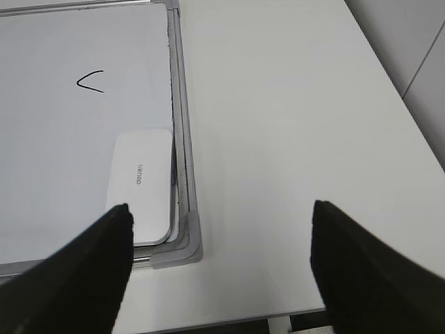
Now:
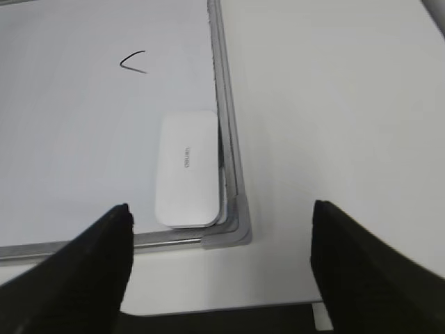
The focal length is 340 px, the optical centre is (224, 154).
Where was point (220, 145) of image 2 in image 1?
[173, 163]
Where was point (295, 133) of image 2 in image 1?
[248, 151]
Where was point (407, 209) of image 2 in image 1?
hidden
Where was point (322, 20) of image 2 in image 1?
[276, 47]
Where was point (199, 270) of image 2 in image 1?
[149, 290]
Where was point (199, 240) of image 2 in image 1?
[148, 259]
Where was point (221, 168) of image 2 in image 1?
[174, 186]
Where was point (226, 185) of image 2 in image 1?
[179, 202]
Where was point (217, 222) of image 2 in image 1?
[168, 239]
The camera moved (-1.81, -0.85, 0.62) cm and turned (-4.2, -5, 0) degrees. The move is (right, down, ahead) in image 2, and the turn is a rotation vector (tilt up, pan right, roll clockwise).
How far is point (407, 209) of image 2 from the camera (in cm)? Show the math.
Same point in image 1: hidden, so can't triangulate
Estimated depth ≈ 34.0 cm
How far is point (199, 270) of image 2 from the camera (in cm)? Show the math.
Same point in image 1: (149, 290)
Lens distortion: small
Without the rotation = (149, 290) rotated by (4.2, 5, 0) degrees = (181, 260)
Disparity in x = 181 - 199 = -18 px
Pixels from centre = 181 - 224 = -43 px
Depth = (focal length × move right - pixels from centre × move ahead) / disparity = (340 × (-1.81) - (-43) × 0.62) / (-18) = (-615.4 - (-26.66)) / (-18) = -588.74 / (-18) = 32.7 cm
